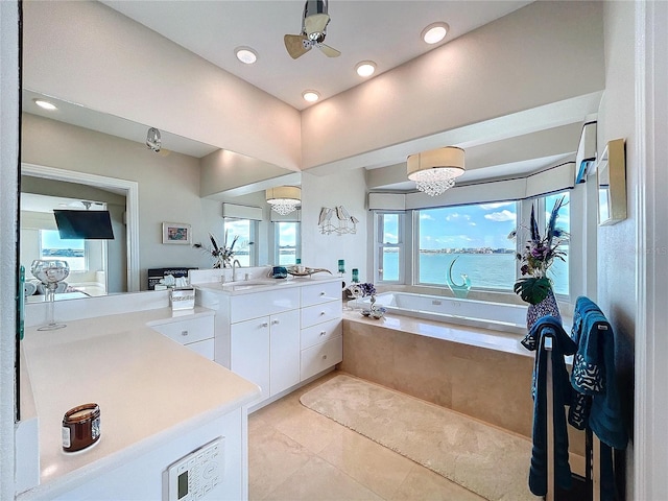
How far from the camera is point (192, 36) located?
198 cm

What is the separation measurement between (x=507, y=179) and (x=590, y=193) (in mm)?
1173

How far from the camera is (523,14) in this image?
1741mm

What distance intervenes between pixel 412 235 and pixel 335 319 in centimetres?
233

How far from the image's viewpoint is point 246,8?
1.77m

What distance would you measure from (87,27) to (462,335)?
343 cm

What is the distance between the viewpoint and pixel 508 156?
10.6 feet

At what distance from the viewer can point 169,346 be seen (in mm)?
1229

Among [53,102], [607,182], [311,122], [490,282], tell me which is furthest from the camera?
[490,282]

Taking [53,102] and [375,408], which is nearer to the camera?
[53,102]

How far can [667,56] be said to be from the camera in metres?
0.57

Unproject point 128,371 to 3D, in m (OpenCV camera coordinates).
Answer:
(-0.73, 0.43, 0.97)

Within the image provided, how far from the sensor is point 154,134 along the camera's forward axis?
199 centimetres

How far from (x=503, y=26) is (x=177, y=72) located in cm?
233

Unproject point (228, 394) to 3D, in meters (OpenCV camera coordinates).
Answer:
(-0.32, 0.43, 0.81)

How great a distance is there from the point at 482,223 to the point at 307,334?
309 cm

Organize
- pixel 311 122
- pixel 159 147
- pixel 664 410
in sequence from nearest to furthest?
pixel 664 410, pixel 159 147, pixel 311 122

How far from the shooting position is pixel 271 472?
1.66 m

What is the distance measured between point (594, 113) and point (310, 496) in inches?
114

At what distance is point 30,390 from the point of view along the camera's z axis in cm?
56

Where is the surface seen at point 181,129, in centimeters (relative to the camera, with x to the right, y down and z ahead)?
(-118, -93, 210)

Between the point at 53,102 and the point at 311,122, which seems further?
the point at 311,122

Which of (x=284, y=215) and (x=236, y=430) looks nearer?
(x=236, y=430)
